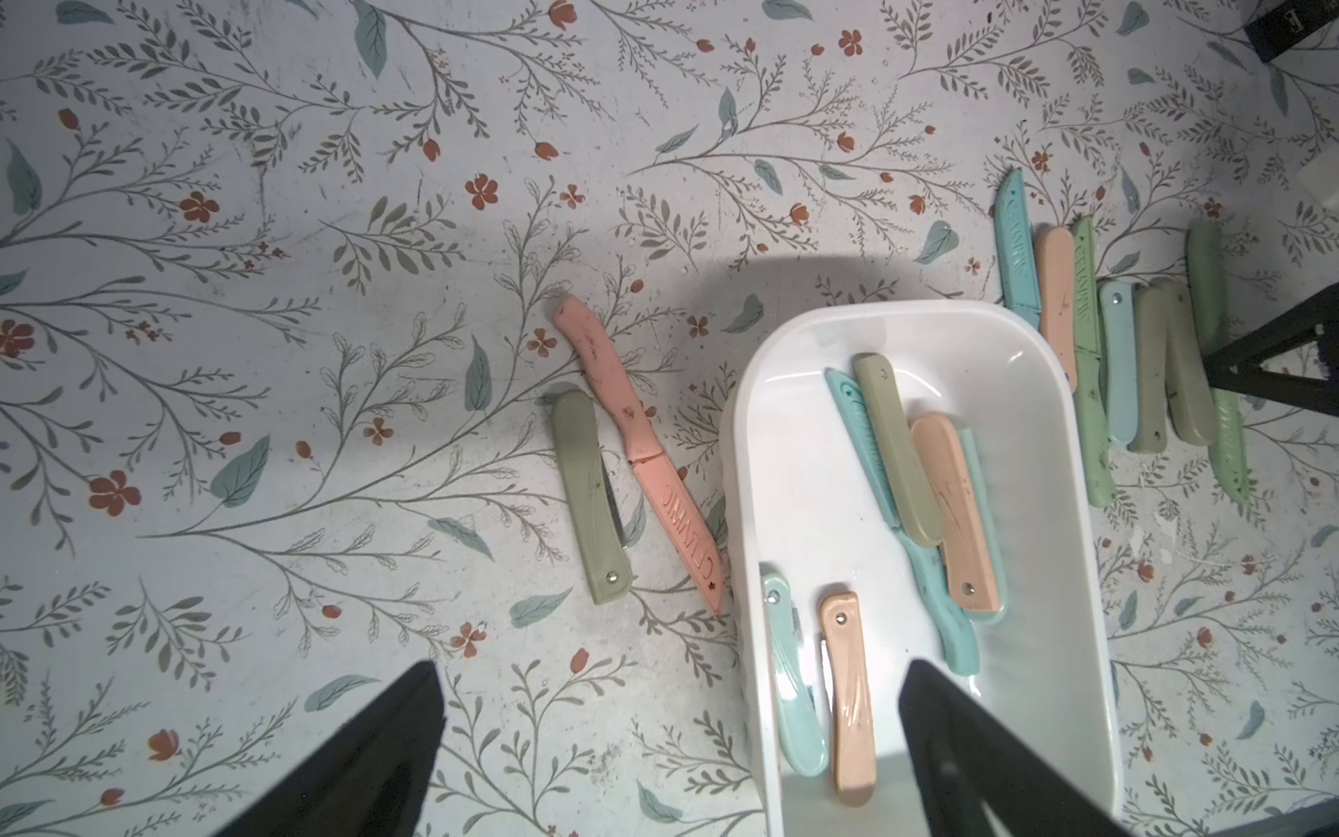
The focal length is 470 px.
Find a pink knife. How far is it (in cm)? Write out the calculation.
Pixel: (579, 323)
Endpoints: (564, 297), (723, 596)
Size in pixels = sqrt((723 - 564)^2 + (596 - 297)^2) = 339 px
True size: about 16.6 cm
Depth = focal length * true size / size in pixels = 470 * 16.6 / 339 = 23.0 cm
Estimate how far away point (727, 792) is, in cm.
24.2
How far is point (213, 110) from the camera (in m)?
0.225
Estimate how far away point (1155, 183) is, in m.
0.320
